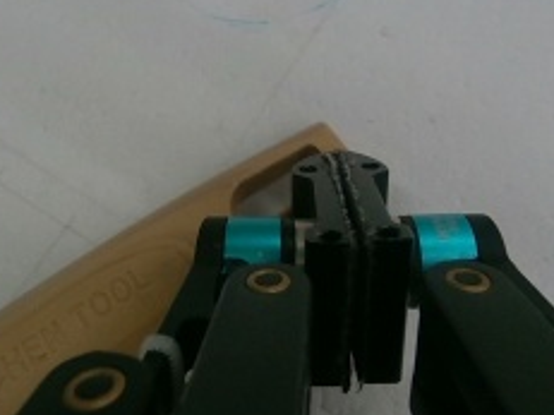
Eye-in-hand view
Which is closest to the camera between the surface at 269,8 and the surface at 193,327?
surface at 193,327
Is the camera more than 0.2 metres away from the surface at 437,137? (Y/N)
N
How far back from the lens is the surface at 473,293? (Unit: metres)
0.067
